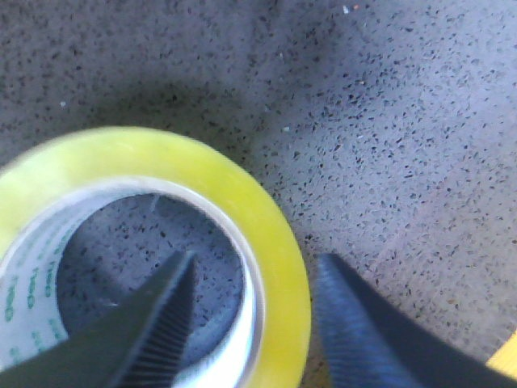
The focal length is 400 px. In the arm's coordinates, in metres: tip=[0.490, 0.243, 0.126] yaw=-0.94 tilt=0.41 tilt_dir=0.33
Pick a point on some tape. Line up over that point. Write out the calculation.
Tape: at (77, 173)
Where the gripper would land: (266, 293)
Error right in the picture ≈ -0.051 m
Error up in the picture ≈ 0.036 m
Picture right, in the arm's axes = (cos(yaw), sin(yaw)) = (cos(-0.94), sin(-0.94)) = (0.590, -0.808)
Picture up, in the arm's axes = (-sin(yaw), cos(yaw)) = (0.808, 0.590)
Move = error right × picture right + error up × picture up = -0.051 × (0.590, -0.808) + 0.036 × (0.808, 0.590) = (-0.001, 0.062) m
Target = tip + move = (0.490, 0.243) + (-0.001, 0.062) = (0.489, 0.305) m
Distance to move = √((-0.001)² + 0.062²) = 0.062 m
Lined up already (within 0.02 m)? 0.062 ≥ 0.02, so no
